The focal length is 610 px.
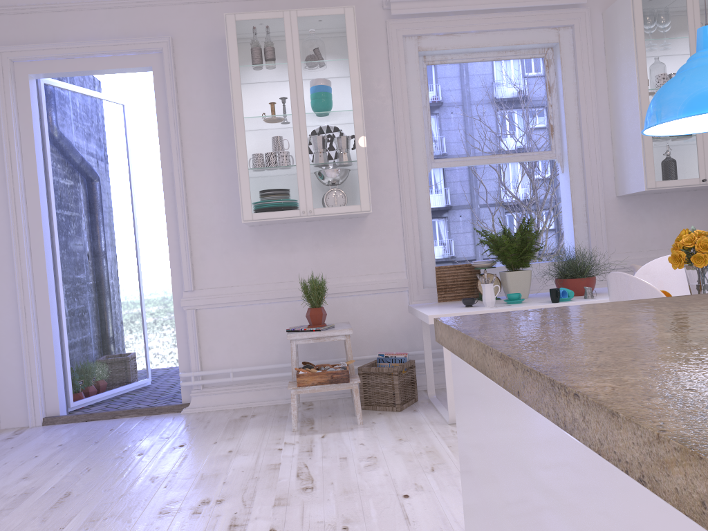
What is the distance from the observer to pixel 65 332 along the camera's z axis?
4.40 metres

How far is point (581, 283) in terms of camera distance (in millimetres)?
3619

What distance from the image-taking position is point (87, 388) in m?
4.58

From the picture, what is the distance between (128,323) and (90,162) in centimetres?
132

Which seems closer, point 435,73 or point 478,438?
point 478,438

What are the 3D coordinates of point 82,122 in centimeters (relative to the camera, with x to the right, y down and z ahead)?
(-209, -111, 473)

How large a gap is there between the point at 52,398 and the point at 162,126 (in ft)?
6.63

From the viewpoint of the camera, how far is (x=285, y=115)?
385 cm

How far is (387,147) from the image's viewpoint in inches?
169

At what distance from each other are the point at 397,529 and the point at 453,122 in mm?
3079

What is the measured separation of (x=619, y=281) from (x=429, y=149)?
2531 mm

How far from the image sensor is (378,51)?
14.0 ft

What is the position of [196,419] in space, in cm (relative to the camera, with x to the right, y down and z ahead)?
(-102, 100, 397)

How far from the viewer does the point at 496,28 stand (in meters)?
4.32

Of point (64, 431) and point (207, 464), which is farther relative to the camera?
point (64, 431)

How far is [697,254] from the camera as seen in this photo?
94.6 inches

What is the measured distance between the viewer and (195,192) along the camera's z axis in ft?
13.8

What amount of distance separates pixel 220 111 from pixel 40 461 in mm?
2427

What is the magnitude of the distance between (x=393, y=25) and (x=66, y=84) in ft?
8.15

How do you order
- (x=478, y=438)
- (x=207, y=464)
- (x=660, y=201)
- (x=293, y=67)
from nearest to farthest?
(x=478, y=438), (x=207, y=464), (x=293, y=67), (x=660, y=201)

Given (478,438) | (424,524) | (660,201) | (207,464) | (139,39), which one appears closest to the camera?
(478,438)

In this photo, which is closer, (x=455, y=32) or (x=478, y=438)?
(x=478, y=438)

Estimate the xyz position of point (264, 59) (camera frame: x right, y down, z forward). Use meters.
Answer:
(-0.56, -1.29, 3.83)
